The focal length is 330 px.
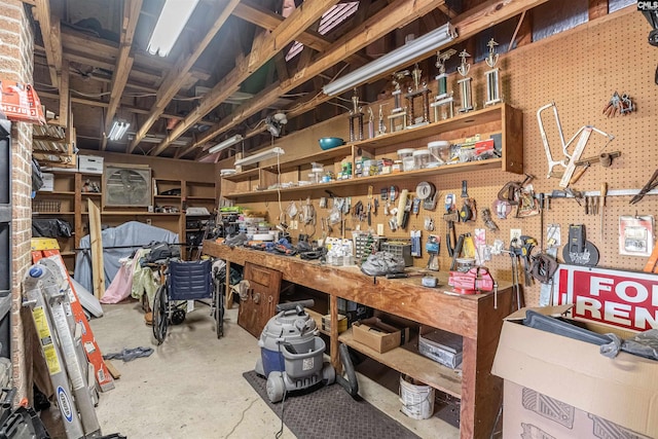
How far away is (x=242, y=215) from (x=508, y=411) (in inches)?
152

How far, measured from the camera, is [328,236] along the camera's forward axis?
11.1 ft

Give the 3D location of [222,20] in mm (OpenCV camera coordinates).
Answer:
(-640, -1199, 1971)

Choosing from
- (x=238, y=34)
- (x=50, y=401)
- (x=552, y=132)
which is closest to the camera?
(x=552, y=132)

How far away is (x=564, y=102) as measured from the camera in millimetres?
1803

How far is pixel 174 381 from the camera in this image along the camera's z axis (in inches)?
98.3

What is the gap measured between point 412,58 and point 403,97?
533mm

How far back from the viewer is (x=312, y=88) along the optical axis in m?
3.49

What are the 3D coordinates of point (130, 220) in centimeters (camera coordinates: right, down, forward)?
(-371, 2, 612)

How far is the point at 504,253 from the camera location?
2.04m

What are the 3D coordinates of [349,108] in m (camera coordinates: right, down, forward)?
(0.20, -1.10, 3.24)

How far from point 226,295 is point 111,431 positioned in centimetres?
229

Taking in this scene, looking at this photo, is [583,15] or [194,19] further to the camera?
[194,19]

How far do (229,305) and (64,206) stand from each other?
12.3ft

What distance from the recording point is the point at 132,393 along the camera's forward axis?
2346 millimetres

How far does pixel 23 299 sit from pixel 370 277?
2.06 meters

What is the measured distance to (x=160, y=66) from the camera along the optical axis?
314 cm

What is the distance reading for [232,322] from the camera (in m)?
3.81

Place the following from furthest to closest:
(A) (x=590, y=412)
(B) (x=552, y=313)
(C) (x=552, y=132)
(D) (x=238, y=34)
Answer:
1. (D) (x=238, y=34)
2. (C) (x=552, y=132)
3. (B) (x=552, y=313)
4. (A) (x=590, y=412)

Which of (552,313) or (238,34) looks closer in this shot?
(552,313)

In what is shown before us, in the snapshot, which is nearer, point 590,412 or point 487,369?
point 590,412

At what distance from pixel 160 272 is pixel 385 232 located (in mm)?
2520

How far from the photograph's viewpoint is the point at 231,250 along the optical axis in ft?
13.3
